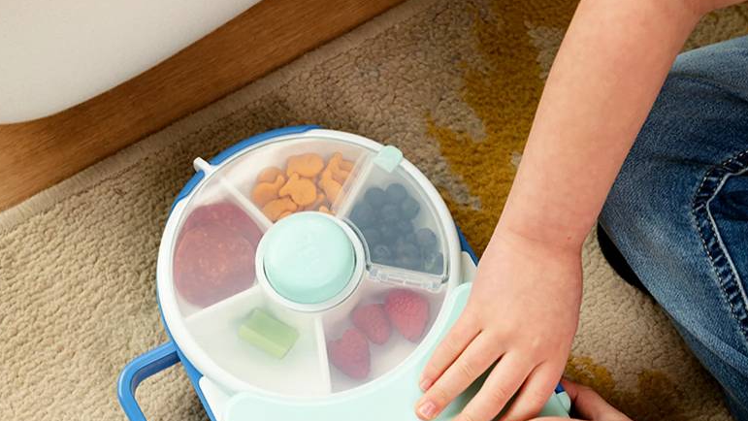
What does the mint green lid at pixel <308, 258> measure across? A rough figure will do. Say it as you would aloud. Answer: Fifty-one millimetres.
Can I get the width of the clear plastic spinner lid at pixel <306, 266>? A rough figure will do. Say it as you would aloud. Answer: One hundred sixty-eight millimetres.
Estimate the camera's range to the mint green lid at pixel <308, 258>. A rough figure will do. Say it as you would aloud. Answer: Eight hundred forty-two millimetres.
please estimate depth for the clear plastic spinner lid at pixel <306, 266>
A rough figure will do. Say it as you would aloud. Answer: Eight hundred forty-one millimetres.
